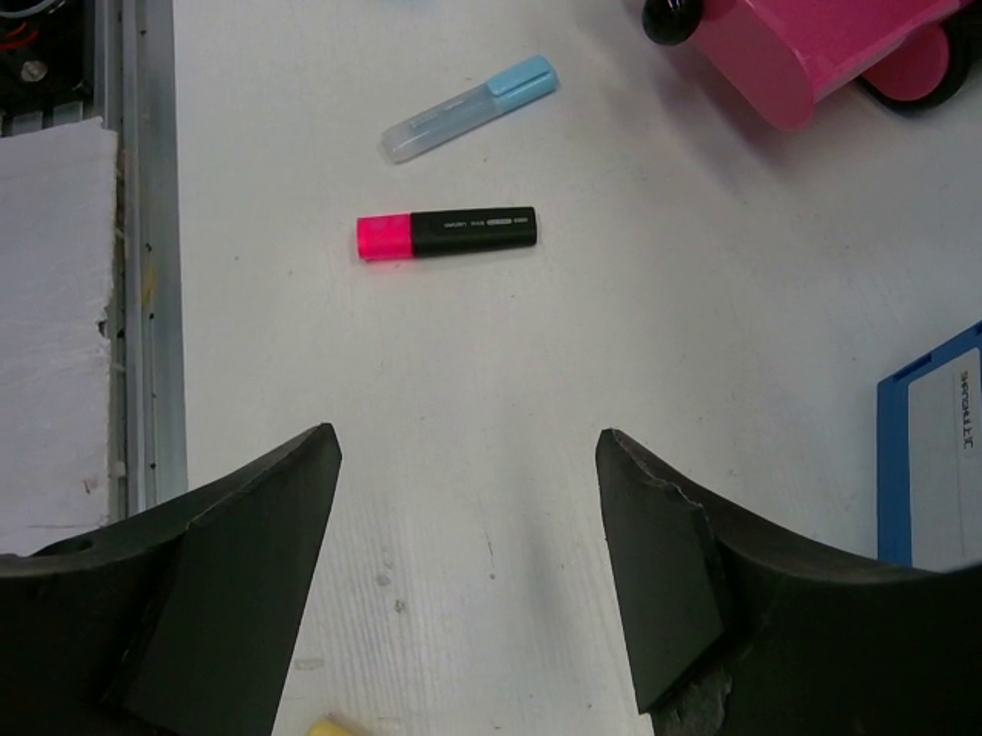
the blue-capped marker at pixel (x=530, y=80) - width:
2 centimeters
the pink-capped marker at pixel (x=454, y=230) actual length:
10 centimeters
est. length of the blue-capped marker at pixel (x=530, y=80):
12 centimeters
